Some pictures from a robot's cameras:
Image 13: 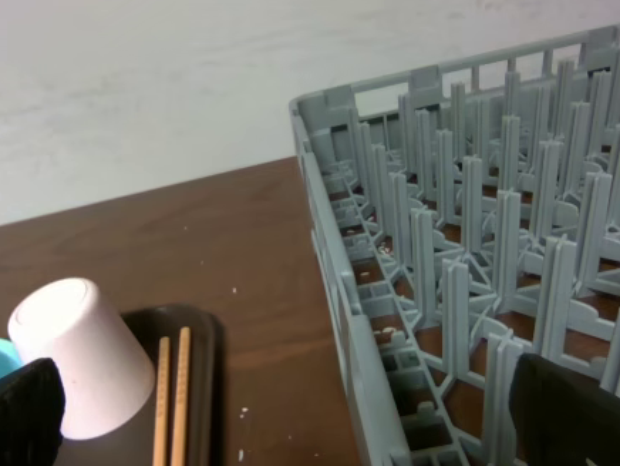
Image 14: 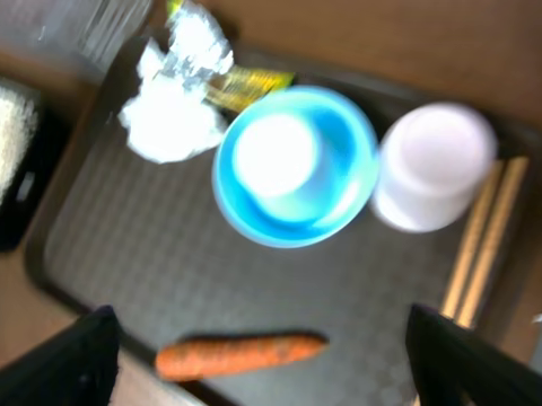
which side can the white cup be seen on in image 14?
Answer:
right
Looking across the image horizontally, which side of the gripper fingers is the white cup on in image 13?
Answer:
left
